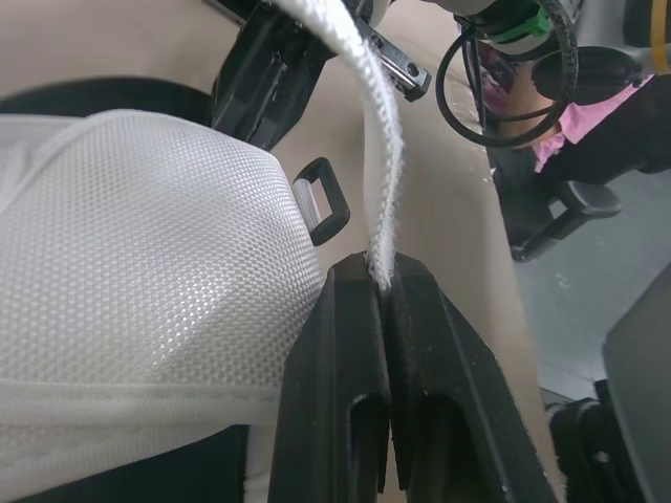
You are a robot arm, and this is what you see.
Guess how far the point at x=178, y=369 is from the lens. Approx. 7.3 cm.
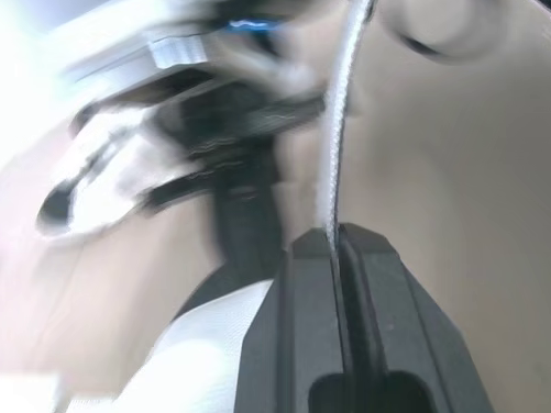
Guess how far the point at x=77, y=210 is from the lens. Approx. 38.9 cm.
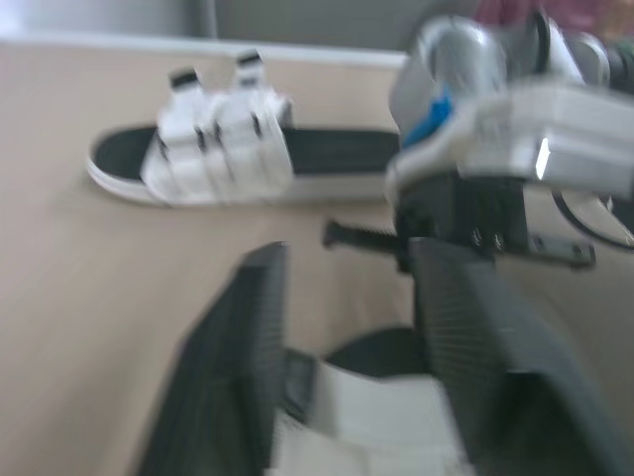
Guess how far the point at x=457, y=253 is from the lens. Approx. 8.5 cm.
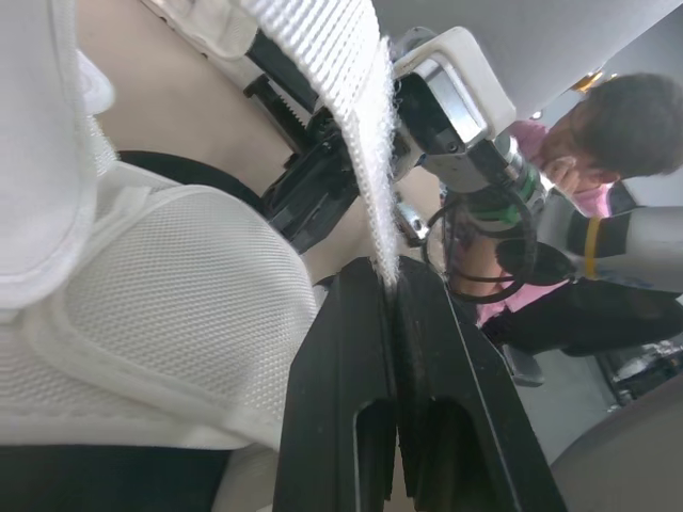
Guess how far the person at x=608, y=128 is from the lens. Approx. 76.3 cm.
